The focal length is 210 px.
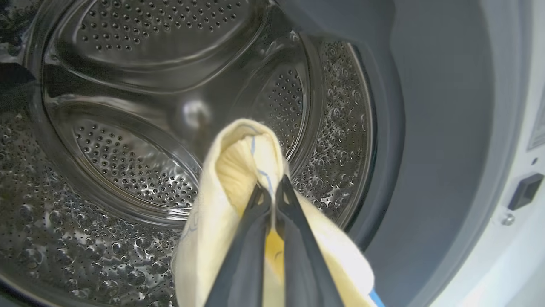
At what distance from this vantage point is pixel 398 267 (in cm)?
14.6

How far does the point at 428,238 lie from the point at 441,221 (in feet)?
0.054

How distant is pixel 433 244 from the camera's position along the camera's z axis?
0.127 meters

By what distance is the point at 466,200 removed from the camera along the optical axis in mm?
107

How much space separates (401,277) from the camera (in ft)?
0.467

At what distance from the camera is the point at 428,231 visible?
131 millimetres

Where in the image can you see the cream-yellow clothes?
(204, 221)

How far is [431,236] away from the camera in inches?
5.05

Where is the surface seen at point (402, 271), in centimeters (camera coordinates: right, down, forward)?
(9.0, 8.6, 14.2)

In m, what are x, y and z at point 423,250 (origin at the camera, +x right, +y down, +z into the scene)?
(0.098, 0.066, 0.133)

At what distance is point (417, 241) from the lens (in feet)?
0.455

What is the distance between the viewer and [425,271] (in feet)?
0.428

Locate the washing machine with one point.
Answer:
(127, 162)
